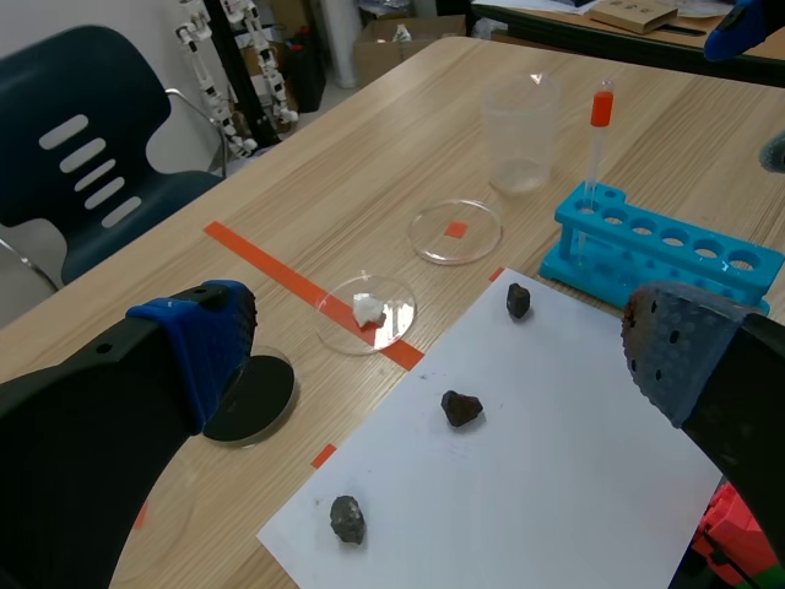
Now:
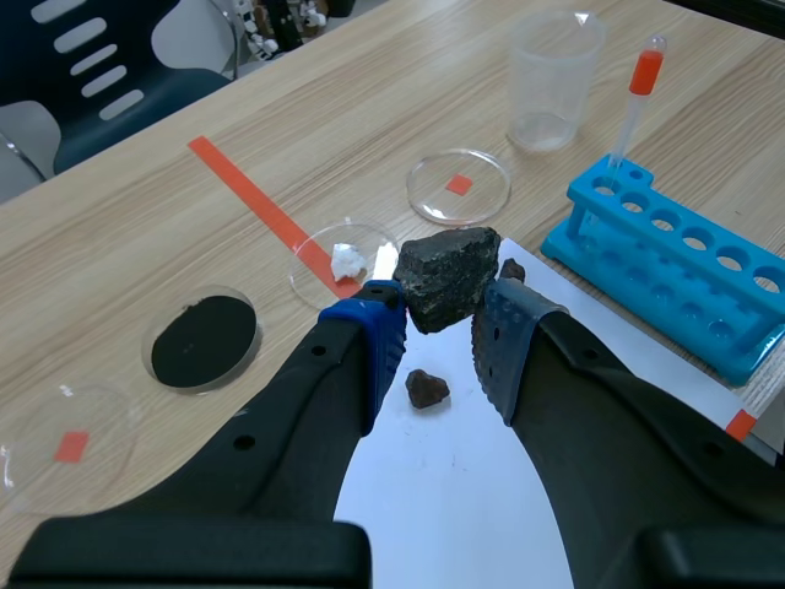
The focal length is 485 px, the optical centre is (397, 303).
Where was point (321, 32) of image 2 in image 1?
[298, 125]
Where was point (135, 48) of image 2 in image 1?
[131, 161]
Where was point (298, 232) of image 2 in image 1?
[317, 290]
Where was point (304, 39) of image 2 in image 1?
[280, 135]
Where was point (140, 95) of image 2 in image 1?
[138, 201]
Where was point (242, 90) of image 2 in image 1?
[243, 179]
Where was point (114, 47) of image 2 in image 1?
[113, 161]
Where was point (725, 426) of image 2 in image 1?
hidden
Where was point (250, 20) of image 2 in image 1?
[229, 124]
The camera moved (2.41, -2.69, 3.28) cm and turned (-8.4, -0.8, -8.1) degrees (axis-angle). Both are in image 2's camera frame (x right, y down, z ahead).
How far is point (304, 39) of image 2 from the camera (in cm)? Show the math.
Match in image 1: (280, 135)
Lens distortion: small
Corrected for the turn = (280, 135) rotated by (8.4, 0.8, 8.1) degrees = (311, 36)
Disparity in x = 311 - 304 = 7 px, too small to triangulate
Depth by eye: about 207.5 cm
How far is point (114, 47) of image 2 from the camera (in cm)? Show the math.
Match in image 1: (113, 161)
Lens distortion: small
Corrected for the turn = (113, 161) rotated by (8.4, 0.8, 8.1) degrees = (134, 40)
Disparity in x = 134 - 114 = 20 px
Pixels from centre = 134 - 397 = -263 px
Depth = (focal length * move right - pixels from centre * move ahead) / disparity = (485 * 2.41 - (-263) * 3.28) / 20 = (1168.85 - (-862.64)) / 20 = 2031.49 / 20 = 101.6 cm
